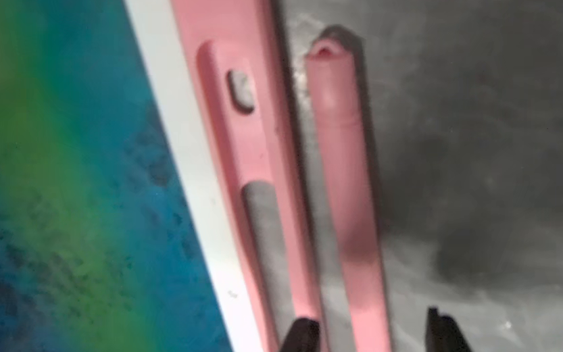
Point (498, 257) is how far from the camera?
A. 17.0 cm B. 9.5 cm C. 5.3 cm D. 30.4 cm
B
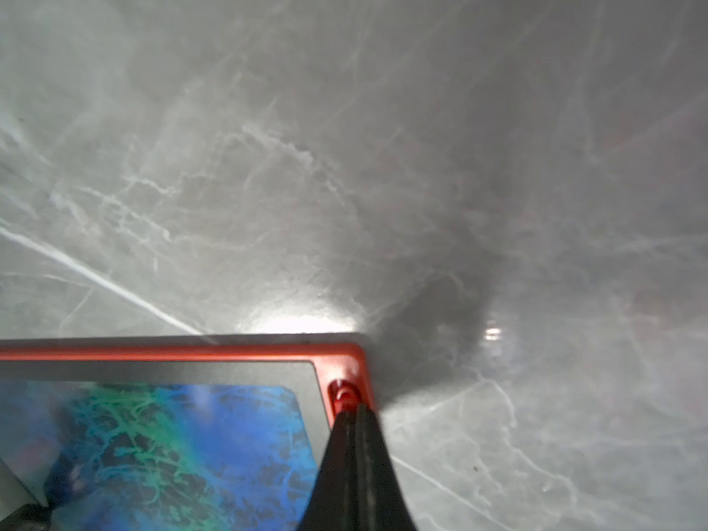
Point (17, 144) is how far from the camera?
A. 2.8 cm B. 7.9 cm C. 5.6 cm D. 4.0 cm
B
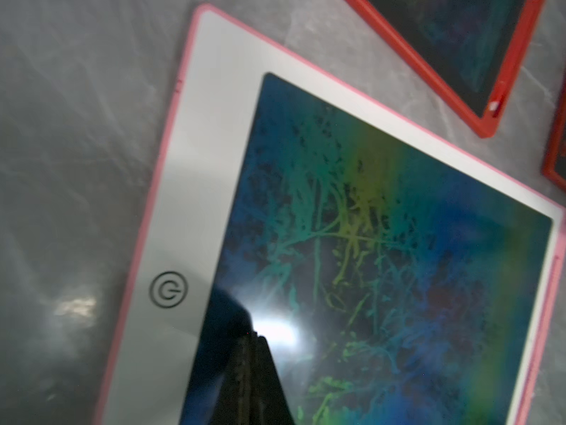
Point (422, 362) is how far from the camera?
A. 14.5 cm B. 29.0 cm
A
